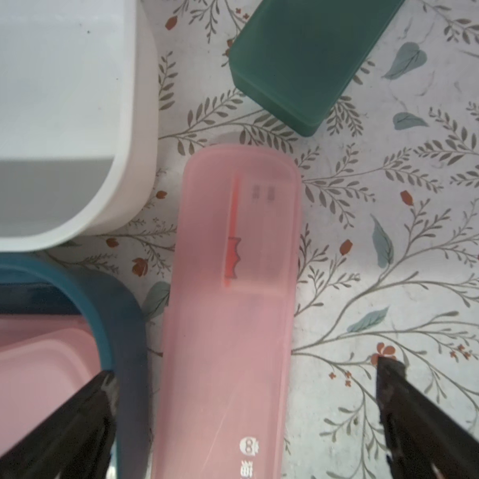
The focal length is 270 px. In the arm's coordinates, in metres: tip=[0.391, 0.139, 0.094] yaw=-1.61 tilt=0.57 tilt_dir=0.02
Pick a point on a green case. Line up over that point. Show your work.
Green case: at (303, 45)
Going straight down, the gripper lands at: (254, 334)
Offset right in the picture ≈ 0.031 m
Offset up in the picture ≈ 0.165 m
Picture right, in the arm's axes = (cos(yaw), sin(yaw)) = (cos(-1.61), sin(-1.61)) = (-0.039, -0.999)
Picture up, in the arm's axes = (-sin(yaw), cos(yaw)) = (0.999, -0.039)
Move = offset right × picture right + offset up × picture up = 0.031 × (-0.039, -0.999) + 0.165 × (0.999, -0.039) = (0.164, -0.037) m
Target = tip + move = (0.391, 0.139) + (0.164, -0.037) = (0.555, 0.102) m
Distance to move = √(0.164² + (-0.037)²) = 0.168 m
Lined up to begin with (within 0.02 m)? 0.168 ≥ 0.02, so no
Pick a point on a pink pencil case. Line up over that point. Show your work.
Pink pencil case: at (228, 318)
Going straight down, the gripper lands at: (254, 334)
Offset right in the picture ≈ -0.015 m
Offset up in the picture ≈ 0.009 m
Picture right, in the arm's axes = (cos(yaw), sin(yaw)) = (cos(-1.61), sin(-1.61)) = (-0.039, -0.999)
Picture up, in the arm's axes = (-sin(yaw), cos(yaw)) = (0.999, -0.039)
Move = offset right × picture right + offset up × picture up = -0.015 × (-0.039, -0.999) + 0.009 × (0.999, -0.039) = (0.010, 0.015) m
Target = tip + move = (0.391, 0.139) + (0.010, 0.015) = (0.401, 0.154) m
Distance to move = √(0.010² + 0.015²) = 0.018 m
Lined up to begin with (within 0.02 m)? 0.018 < 0.02, so yes
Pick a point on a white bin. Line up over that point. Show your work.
White bin: at (12, 90)
Going straight down, the gripper lands at: (254, 334)
Offset right in the picture ≈ -0.170 m
Offset up in the picture ≈ 0.153 m
Picture right, in the arm's axes = (cos(yaw), sin(yaw)) = (cos(-1.61), sin(-1.61)) = (-0.039, -0.999)
Picture up, in the arm's axes = (-sin(yaw), cos(yaw)) = (0.999, -0.039)
Move = offset right × picture right + offset up × picture up = -0.170 × (-0.039, -0.999) + 0.153 × (0.999, -0.039) = (0.159, 0.164) m
Target = tip + move = (0.391, 0.139) + (0.159, 0.164) = (0.550, 0.303) m
Distance to move = √(0.159² + 0.164²) = 0.228 m
Lined up to begin with (within 0.02 m)? 0.228 ≥ 0.02, so no
